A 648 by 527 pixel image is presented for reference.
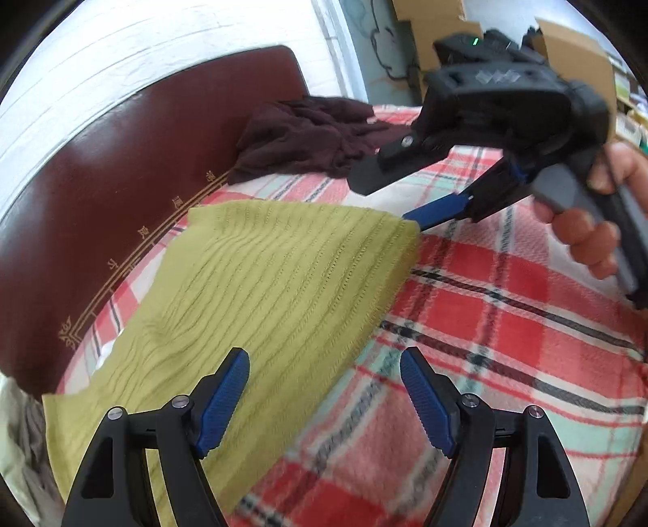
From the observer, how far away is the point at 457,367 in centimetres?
12.0

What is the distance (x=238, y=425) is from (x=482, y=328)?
0.15 metres

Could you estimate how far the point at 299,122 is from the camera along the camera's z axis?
0.31 m

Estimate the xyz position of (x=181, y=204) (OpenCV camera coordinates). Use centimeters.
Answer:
(-23.5, -12.9, 34.4)

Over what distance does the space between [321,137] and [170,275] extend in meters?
0.24

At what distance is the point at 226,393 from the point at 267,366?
0.05m

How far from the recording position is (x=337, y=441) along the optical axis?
11.3 cm

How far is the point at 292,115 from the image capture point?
1.057 ft

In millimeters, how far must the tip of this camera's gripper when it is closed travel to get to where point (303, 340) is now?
15

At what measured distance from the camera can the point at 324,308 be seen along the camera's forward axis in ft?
0.48

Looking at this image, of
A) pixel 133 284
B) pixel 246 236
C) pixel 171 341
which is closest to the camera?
pixel 171 341

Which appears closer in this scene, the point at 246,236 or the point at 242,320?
the point at 242,320

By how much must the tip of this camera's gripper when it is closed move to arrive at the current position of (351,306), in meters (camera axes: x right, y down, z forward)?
(0.016, -0.021, 0.016)

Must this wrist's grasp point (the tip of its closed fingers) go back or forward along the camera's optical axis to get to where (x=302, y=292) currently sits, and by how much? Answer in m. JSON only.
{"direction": "forward", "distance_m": 0.026}

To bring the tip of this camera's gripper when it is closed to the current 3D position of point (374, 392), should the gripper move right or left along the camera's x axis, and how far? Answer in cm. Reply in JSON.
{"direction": "right", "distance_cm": 2.7}

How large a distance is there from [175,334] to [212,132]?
346 mm

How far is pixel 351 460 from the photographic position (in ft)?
0.34

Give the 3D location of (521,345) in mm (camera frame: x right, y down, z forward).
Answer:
(116, 36, 111)

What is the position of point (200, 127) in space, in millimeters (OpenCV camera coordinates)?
(-205, -257, 315)

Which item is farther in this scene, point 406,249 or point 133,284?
point 133,284

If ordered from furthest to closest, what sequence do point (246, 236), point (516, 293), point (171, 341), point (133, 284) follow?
point (133, 284), point (246, 236), point (171, 341), point (516, 293)

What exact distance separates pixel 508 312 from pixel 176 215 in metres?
0.43

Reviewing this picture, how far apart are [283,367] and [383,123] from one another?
0.43m

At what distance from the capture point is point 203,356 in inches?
5.84

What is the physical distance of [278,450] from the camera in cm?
11.2

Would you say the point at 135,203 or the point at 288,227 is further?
the point at 135,203

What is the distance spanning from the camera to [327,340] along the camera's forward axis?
0.14 m
